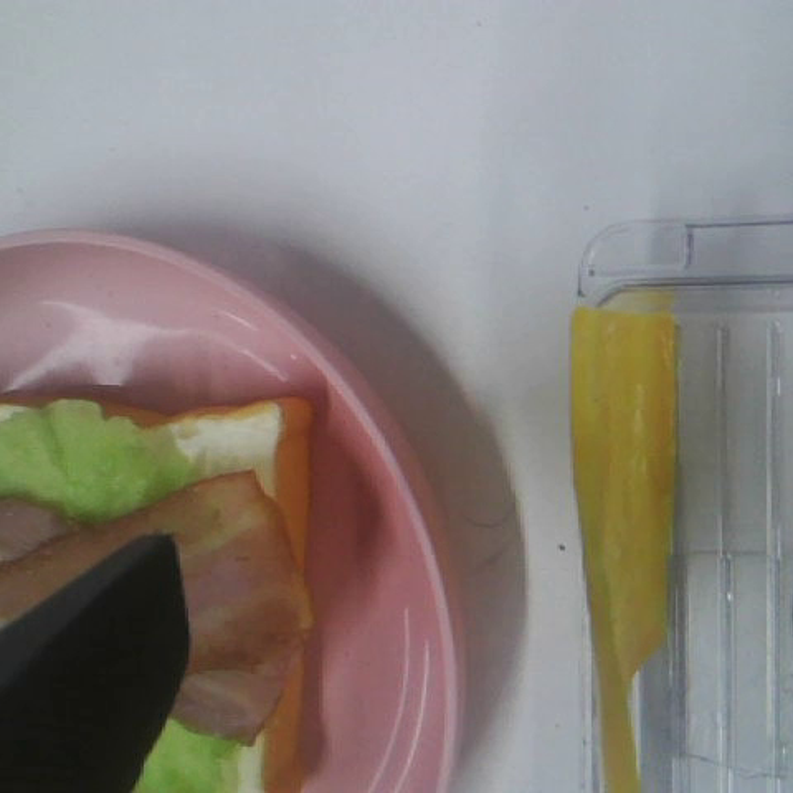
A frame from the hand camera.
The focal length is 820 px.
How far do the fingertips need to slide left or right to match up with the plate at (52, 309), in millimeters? 111 to the left
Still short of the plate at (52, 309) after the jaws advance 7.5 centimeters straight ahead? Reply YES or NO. YES
